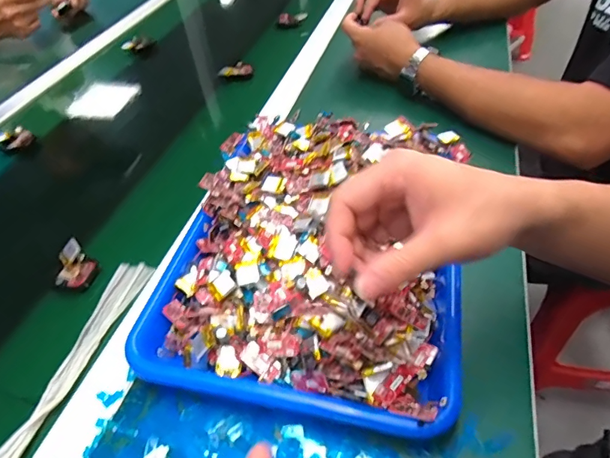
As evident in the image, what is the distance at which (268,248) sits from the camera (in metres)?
0.372

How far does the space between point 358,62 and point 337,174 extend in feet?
1.012

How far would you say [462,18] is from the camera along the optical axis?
2.485 feet

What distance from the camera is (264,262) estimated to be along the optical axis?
37.5 centimetres

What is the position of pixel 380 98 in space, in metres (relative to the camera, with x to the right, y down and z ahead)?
(0.112, -0.192, 0.642)

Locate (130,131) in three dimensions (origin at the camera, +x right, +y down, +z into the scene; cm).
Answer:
(-47.6, -26.5, 118.3)

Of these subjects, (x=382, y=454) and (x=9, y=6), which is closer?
(x=382, y=454)

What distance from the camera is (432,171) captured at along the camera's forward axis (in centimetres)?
24.7

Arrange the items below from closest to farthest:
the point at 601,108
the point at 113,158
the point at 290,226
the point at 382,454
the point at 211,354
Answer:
the point at 382,454 → the point at 211,354 → the point at 290,226 → the point at 601,108 → the point at 113,158

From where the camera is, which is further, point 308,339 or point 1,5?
point 1,5

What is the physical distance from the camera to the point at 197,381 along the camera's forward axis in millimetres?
313

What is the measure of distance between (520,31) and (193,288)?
6.395 ft

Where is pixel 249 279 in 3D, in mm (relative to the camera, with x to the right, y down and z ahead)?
(-47, 43, 364)

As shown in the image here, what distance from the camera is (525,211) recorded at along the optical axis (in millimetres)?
249

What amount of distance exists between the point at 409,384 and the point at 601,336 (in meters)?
1.021

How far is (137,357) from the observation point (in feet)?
1.064

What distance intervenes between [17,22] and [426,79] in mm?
764

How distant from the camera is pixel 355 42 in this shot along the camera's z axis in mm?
631

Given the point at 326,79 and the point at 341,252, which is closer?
the point at 341,252

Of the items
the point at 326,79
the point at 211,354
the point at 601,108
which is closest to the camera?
the point at 211,354

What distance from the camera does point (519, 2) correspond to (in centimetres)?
73.5

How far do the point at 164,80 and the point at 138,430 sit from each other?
1075mm

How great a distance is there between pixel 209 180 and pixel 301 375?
0.225 m
